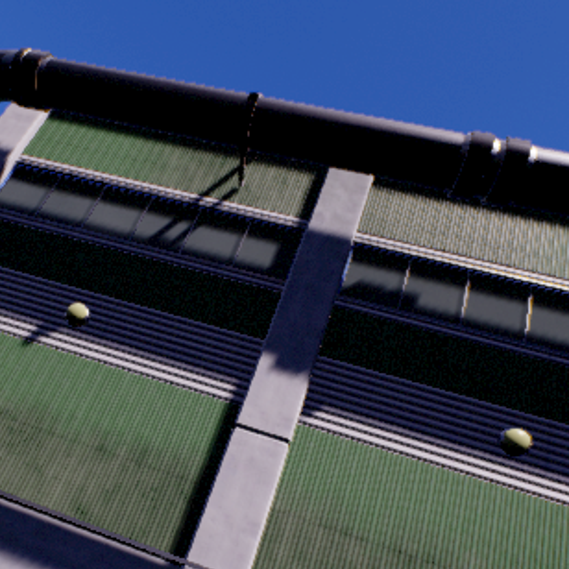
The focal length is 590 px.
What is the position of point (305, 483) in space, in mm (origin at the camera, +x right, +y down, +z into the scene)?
(351, 3269, 9557)

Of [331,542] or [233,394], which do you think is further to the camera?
[233,394]

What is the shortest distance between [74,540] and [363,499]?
15.4 feet

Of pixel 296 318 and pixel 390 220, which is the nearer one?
pixel 296 318

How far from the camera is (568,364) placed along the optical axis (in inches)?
460

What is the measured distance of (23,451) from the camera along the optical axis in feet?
30.3

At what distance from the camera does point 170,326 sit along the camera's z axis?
11275mm

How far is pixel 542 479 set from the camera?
33.3ft

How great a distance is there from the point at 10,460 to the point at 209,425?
11.5ft

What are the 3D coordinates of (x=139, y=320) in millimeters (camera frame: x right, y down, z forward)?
(-2825, 694, 11275)

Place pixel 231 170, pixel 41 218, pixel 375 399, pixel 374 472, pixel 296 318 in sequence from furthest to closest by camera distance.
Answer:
pixel 231 170, pixel 41 218, pixel 296 318, pixel 375 399, pixel 374 472

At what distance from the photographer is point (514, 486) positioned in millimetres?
9996

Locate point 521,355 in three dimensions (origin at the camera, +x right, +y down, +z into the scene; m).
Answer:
(4.19, 1.40, 11.71)

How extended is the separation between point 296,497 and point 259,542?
3.18ft

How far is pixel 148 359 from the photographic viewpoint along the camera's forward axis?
1073 cm

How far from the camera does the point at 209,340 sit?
11.2m

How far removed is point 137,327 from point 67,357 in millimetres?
1465

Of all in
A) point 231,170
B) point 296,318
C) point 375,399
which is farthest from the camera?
point 231,170

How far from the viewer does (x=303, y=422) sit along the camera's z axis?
1028cm

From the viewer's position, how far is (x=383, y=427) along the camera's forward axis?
10400 mm

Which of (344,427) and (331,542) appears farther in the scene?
(344,427)

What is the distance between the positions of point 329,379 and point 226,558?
12.5 feet

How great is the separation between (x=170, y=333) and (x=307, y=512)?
165 inches
